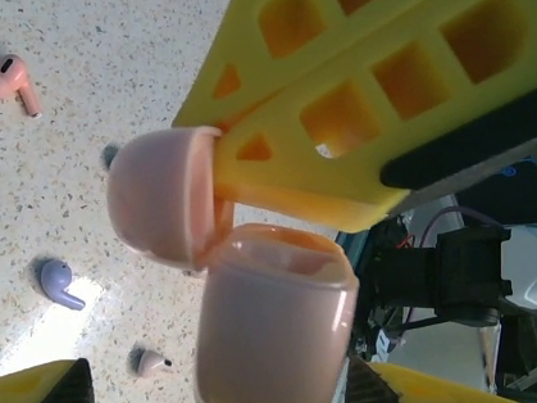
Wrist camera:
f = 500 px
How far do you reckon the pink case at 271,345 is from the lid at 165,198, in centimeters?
2.3
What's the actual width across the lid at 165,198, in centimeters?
1.5
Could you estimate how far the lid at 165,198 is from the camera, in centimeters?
6.4
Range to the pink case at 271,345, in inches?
2.4
